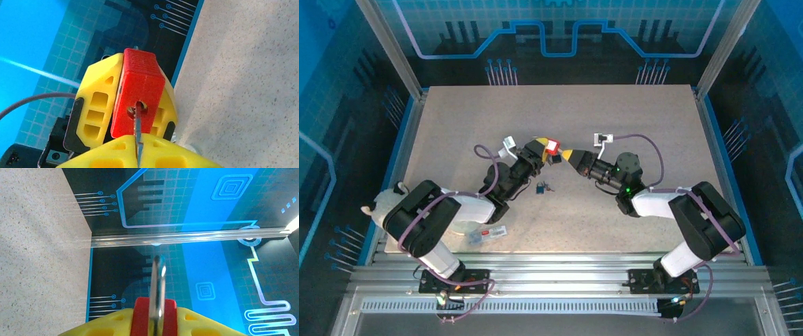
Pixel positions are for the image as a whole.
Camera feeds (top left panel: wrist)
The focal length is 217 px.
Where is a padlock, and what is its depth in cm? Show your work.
Position in the image: (139, 76)
Opposite edges: (119, 92), (159, 100)
Apparent size = sqrt((159 - 119)**2 + (100 - 92)**2) = 41 px
Actual size ~ 2.1 cm
Depth = focal length * actual size / apparent size = 217 * 2.1 / 41 = 11.1 cm
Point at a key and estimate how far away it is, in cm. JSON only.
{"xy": [137, 131], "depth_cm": 9.1}
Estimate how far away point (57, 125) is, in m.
0.18
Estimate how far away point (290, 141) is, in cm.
24.4
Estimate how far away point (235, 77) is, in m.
0.39
